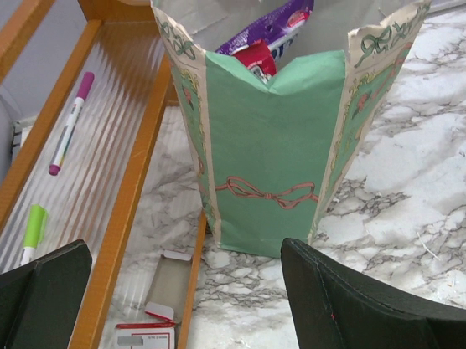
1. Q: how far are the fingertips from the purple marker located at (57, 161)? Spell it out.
Twenty-two centimetres
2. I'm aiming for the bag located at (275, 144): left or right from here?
Right
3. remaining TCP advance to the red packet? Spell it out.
Eighteen centimetres
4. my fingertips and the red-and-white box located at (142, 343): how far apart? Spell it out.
Twenty-five centimetres
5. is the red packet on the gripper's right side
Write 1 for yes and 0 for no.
1
